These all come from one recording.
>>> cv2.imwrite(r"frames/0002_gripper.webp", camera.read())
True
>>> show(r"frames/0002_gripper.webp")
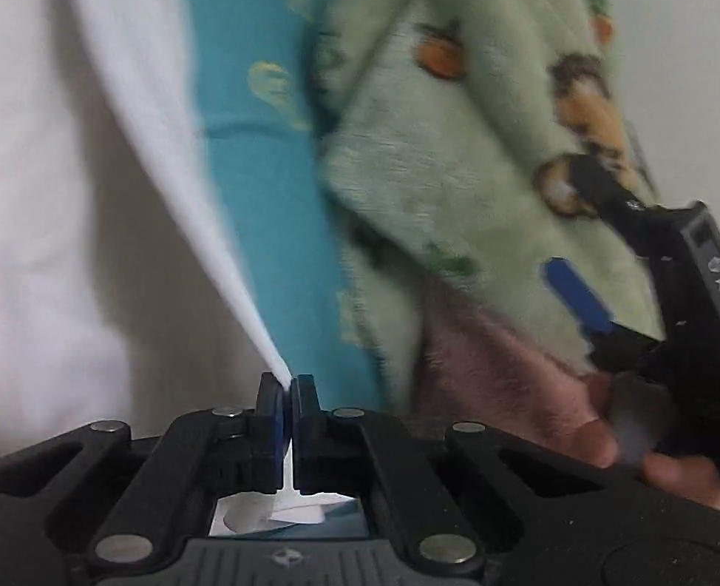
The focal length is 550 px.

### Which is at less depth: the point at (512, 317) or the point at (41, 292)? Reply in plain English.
Between the point at (512, 317) and the point at (41, 292), the one more in the foreground is the point at (41, 292).

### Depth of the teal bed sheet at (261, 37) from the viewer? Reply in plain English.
The camera is separated from the teal bed sheet at (261, 37) by 0.44 metres.

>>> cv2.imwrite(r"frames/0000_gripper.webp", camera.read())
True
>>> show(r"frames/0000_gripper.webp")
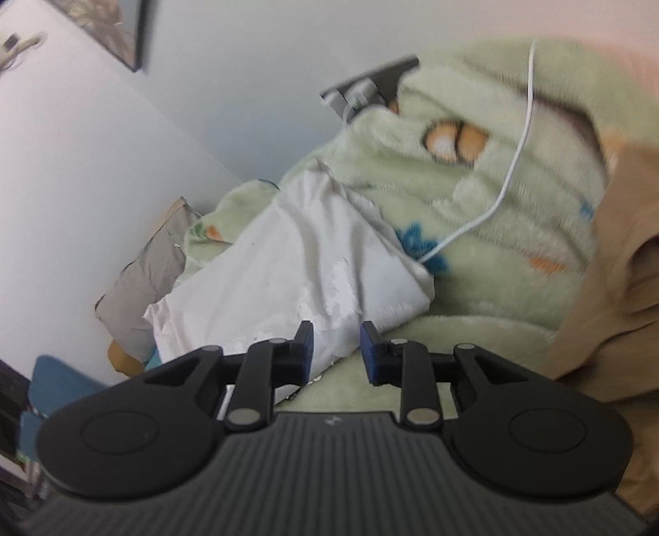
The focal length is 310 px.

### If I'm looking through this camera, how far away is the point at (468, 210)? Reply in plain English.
The point at (468, 210) appears at a camera distance of 0.22 metres.

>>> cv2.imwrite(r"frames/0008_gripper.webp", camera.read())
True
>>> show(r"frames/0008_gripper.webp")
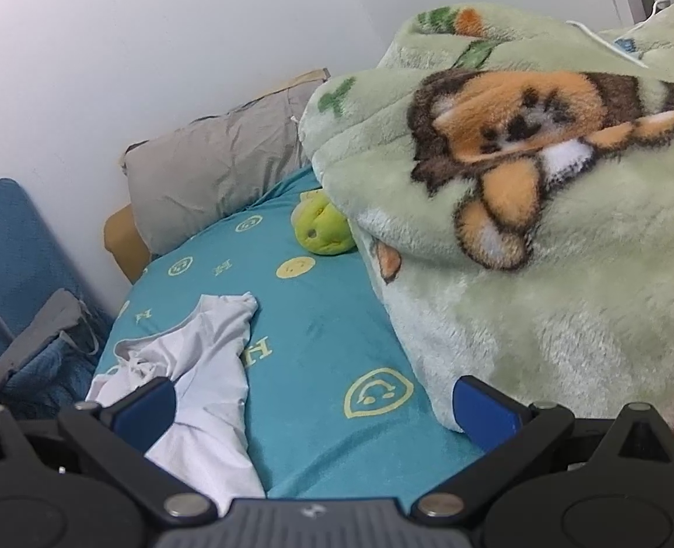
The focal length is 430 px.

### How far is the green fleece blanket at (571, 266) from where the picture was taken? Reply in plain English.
Seen from the camera, the green fleece blanket at (571, 266) lies at a depth of 0.17 metres.

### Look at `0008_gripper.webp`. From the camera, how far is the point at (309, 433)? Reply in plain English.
The point at (309, 433) lies at roughly 0.40 metres from the camera.

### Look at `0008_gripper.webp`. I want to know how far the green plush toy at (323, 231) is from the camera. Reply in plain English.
The green plush toy at (323, 231) is at a depth of 0.73 metres.

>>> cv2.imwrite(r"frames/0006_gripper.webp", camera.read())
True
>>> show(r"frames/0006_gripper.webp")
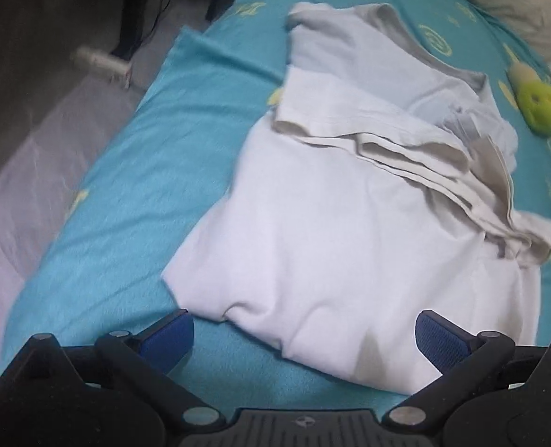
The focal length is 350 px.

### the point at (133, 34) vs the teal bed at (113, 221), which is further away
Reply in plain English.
Depth comparison of the point at (133, 34) and the teal bed at (113, 221): the farther is the point at (133, 34).

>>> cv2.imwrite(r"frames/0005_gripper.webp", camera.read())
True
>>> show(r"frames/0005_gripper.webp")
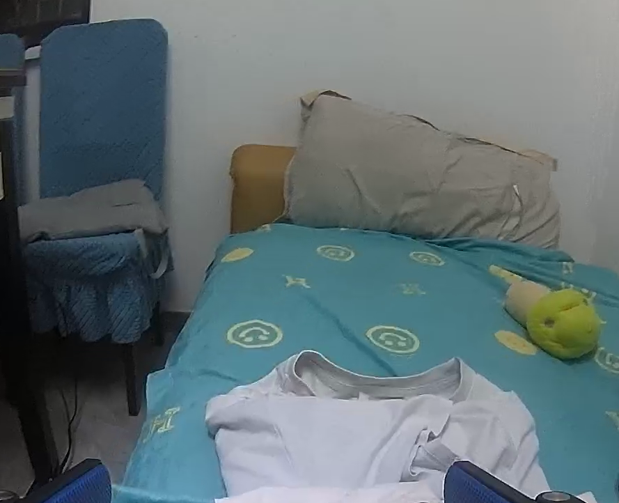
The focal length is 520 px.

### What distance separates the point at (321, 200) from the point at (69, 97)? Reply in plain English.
Measured point to point, the point at (321, 200) and the point at (69, 97) are 0.74 metres apart.

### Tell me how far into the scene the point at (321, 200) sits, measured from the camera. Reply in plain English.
The estimated depth of the point at (321, 200) from the camera is 1.23 metres.

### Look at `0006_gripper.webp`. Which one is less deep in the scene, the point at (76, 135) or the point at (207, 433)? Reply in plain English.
Between the point at (76, 135) and the point at (207, 433), the one more in the foreground is the point at (207, 433).

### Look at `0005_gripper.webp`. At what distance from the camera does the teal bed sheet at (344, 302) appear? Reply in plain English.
From where the picture was taken, the teal bed sheet at (344, 302) is about 0.84 metres away.

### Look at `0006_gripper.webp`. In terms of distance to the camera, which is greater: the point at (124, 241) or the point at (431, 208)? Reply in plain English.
Measured from the camera, the farther of the point at (124, 241) and the point at (431, 208) is the point at (431, 208).

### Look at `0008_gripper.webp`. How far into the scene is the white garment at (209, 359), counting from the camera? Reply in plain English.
The white garment at (209, 359) has a depth from the camera of 0.55 metres.

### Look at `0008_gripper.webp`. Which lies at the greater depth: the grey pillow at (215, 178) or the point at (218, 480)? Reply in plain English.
Between the grey pillow at (215, 178) and the point at (218, 480), the one lying at greater depth is the grey pillow at (215, 178).

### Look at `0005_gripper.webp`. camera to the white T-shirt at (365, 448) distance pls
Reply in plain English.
Relative to the camera, the white T-shirt at (365, 448) sits at a depth of 0.43 metres.

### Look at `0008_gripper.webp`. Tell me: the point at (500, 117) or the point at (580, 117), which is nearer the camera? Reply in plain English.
Depth-wise, of the point at (500, 117) and the point at (580, 117), the nearer is the point at (580, 117).

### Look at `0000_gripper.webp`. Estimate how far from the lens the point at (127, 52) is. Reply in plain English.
In camera coordinates, the point at (127, 52) has a depth of 0.70 metres.

